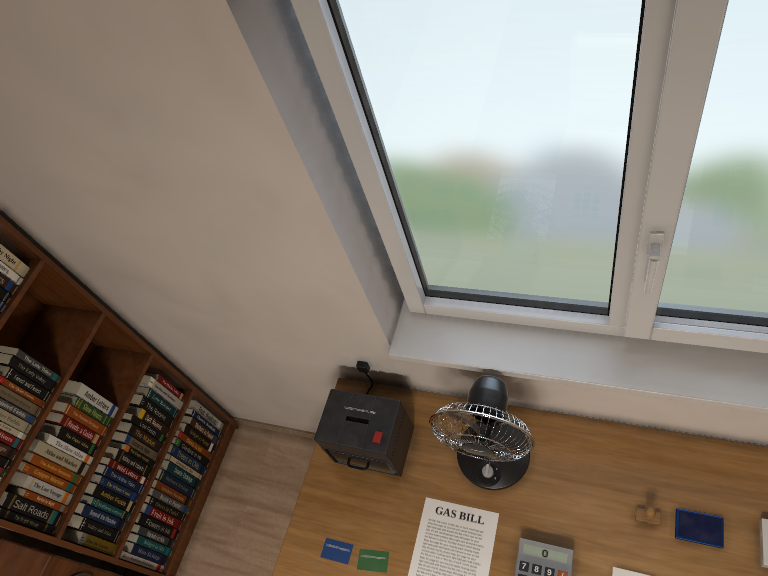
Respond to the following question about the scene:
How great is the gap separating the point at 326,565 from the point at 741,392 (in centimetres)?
117.0

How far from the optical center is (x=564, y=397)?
172.5 cm

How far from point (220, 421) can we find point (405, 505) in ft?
4.296

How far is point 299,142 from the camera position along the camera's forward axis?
114.6 centimetres

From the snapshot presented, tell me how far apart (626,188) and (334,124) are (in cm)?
59.2

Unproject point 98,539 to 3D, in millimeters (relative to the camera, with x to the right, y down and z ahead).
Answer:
(-997, 879, 2146)

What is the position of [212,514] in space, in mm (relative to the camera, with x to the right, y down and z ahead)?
(-750, 991, 2687)

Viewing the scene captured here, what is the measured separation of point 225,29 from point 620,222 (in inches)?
32.43

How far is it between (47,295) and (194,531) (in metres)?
1.235

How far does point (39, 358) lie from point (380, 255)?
1.217 metres

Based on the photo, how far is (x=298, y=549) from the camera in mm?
1767

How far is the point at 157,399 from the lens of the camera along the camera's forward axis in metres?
2.376

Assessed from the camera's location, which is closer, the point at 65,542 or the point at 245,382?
the point at 65,542

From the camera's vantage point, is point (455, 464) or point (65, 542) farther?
point (65, 542)

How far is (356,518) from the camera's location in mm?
1777

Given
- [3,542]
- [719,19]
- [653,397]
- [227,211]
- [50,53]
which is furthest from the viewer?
[3,542]

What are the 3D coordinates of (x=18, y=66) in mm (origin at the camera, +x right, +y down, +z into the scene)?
(-686, -416, 1154)

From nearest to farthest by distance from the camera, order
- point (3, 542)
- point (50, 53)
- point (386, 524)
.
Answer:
point (50, 53), point (386, 524), point (3, 542)

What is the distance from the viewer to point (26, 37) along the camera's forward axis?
1081mm

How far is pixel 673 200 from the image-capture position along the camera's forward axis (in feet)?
3.672

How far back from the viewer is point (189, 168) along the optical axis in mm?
1282

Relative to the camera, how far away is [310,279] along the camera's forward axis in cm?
154.6

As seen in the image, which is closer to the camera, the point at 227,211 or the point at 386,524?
the point at 227,211
